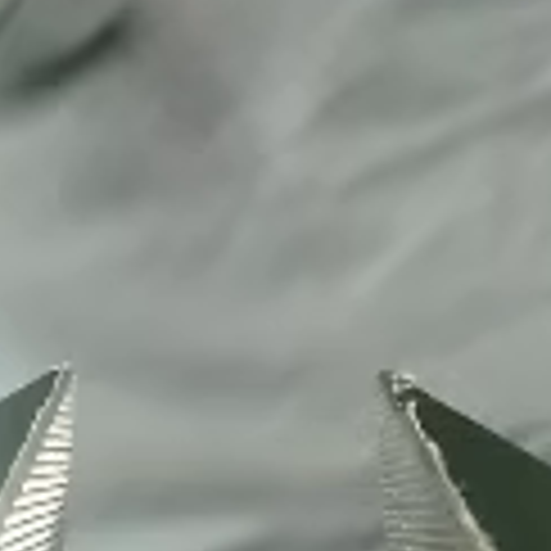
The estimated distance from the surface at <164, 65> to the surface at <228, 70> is 1.4 centimeters.
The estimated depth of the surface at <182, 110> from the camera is 23.1 centimeters.
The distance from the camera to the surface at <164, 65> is 22.0 centimeters.
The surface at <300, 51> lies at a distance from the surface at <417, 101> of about 3.5 centimeters.
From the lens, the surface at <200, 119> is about 23.5 centimeters away.
